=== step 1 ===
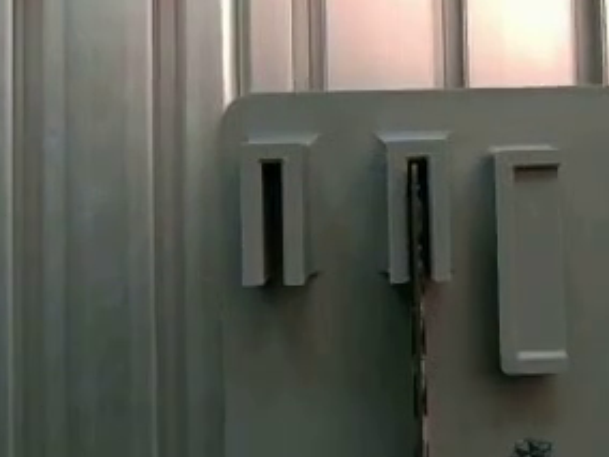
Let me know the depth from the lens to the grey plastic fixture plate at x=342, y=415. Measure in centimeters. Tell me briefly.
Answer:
It's 23.7 cm away.
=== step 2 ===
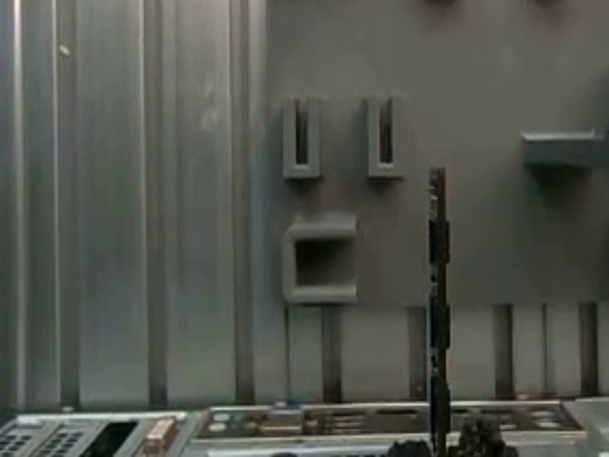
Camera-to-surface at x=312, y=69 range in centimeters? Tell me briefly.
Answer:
Maybe 38.1 cm.
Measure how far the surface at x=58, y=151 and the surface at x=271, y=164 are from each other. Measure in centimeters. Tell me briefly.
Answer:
~9.7 cm
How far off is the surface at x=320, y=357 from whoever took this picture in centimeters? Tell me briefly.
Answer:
About 39.7 cm.
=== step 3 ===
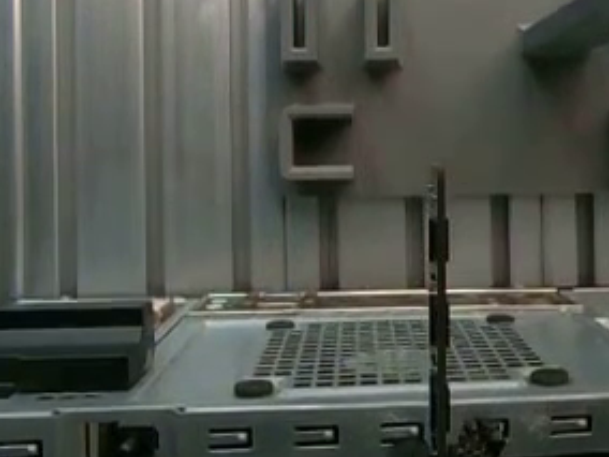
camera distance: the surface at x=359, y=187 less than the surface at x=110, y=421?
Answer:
no
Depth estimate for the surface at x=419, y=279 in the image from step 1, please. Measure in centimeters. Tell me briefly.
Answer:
Roughly 21.6 cm.
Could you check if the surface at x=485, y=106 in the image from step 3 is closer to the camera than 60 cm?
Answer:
yes
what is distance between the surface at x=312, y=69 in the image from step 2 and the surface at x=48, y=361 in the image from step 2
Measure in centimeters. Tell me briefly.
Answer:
Looks like 17.7 cm.
